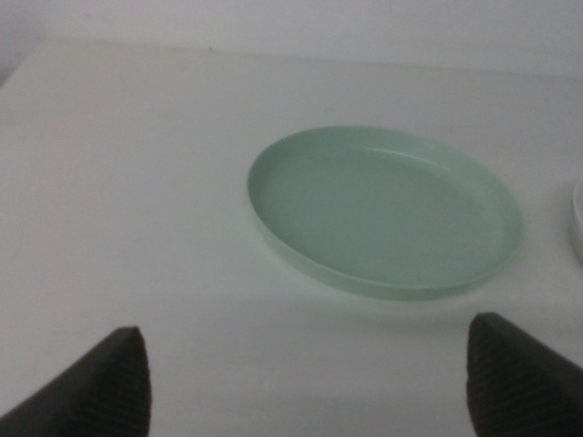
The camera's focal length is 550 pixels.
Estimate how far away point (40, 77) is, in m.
0.511
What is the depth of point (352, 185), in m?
0.403
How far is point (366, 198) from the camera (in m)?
0.392
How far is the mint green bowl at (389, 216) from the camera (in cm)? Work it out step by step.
True span: about 18.1 cm
Edge pixels: (247, 179), (516, 247)
Apparent span = sqrt((516 - 247)^2 + (247 - 179)^2) = 277 px
Depth = focal length * true span / apparent span = 550 * 18.1 / 277 = 35.9 cm
